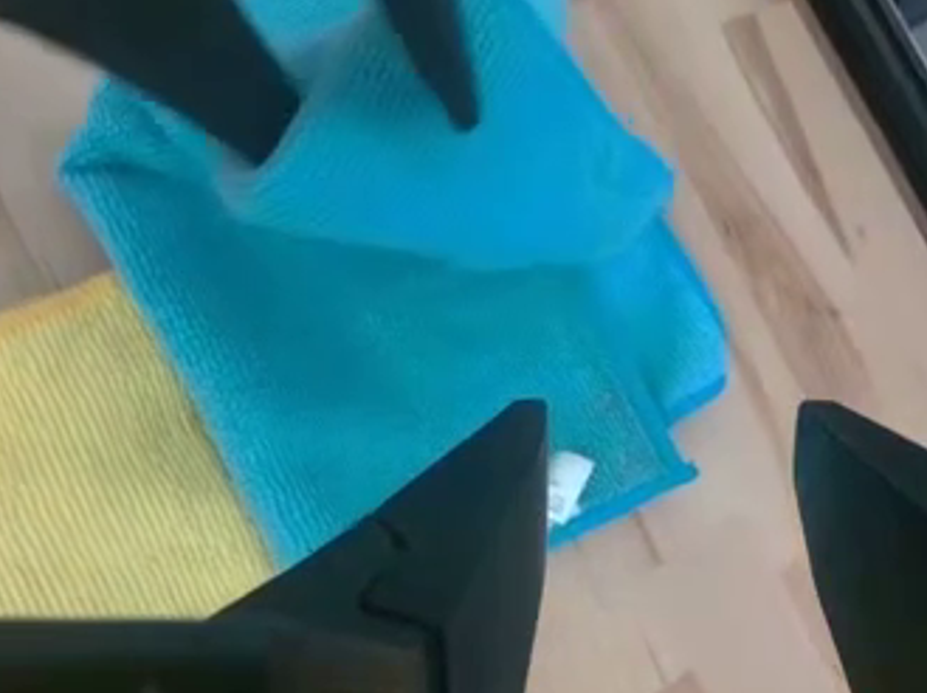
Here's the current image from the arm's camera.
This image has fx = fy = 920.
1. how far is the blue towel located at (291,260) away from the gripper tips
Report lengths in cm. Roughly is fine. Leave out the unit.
18
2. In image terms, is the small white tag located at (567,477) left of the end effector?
Yes
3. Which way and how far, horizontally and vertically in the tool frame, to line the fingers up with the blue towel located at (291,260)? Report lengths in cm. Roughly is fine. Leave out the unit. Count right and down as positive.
[-10, 3]
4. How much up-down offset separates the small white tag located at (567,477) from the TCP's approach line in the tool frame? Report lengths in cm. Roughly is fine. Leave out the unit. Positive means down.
10
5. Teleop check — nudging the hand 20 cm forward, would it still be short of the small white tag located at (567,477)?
No
